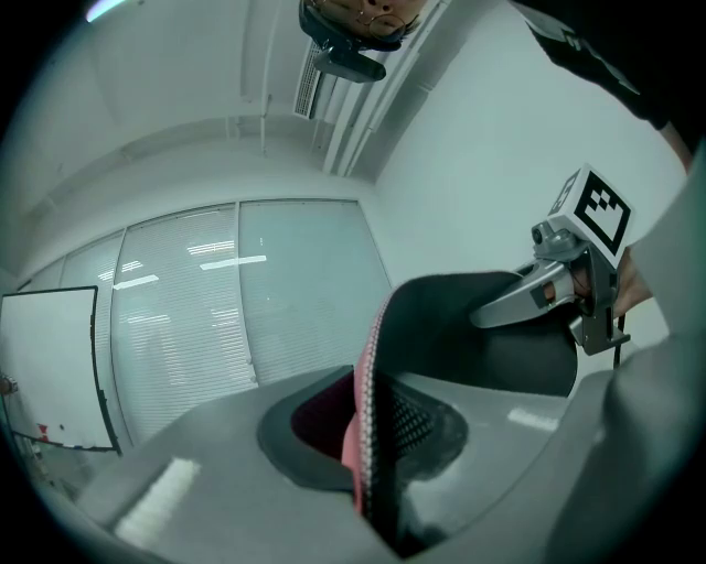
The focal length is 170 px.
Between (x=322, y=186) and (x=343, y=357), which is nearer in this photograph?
(x=343, y=357)

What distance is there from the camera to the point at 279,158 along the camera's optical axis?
4.309ft

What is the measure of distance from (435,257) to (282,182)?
137.4 centimetres

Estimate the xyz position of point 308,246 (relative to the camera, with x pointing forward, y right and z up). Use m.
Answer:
(1.151, -0.337, 0.253)

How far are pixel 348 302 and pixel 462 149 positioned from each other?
1.244 meters

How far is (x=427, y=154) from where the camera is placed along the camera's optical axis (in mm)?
982

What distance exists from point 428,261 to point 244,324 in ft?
4.175

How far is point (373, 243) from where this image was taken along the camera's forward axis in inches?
54.36

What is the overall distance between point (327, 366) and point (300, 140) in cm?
224.0

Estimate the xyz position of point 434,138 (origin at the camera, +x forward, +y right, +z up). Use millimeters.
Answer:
(894, 556, 1017)

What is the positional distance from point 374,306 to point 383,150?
151.0 cm

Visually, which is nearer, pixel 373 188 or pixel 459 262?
pixel 459 262

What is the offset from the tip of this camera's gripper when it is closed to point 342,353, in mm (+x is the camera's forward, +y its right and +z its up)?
(885, -89, -398)

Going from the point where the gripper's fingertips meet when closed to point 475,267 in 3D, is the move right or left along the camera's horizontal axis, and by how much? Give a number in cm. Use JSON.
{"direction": "right", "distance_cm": 68.7}

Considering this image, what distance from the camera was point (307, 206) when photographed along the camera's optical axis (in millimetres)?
1261

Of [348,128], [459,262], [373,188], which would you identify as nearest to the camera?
[459,262]

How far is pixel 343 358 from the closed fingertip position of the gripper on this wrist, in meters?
0.980

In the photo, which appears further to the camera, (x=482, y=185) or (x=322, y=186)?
(x=322, y=186)

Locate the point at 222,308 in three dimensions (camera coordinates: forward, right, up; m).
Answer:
(0.810, -0.773, -0.160)

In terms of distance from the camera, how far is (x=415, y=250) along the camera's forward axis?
1249 mm

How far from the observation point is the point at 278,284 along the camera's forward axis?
98.9 cm

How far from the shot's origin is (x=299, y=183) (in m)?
1.299

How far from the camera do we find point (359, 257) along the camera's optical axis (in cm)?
128.1

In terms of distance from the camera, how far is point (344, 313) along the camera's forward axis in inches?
42.90

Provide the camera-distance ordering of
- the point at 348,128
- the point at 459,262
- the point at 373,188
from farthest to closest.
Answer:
the point at 373,188
the point at 348,128
the point at 459,262

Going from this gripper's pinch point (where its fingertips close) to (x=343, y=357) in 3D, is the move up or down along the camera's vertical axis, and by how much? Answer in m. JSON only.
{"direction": "down", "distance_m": 0.425}

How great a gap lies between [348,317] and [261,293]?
56.7 centimetres
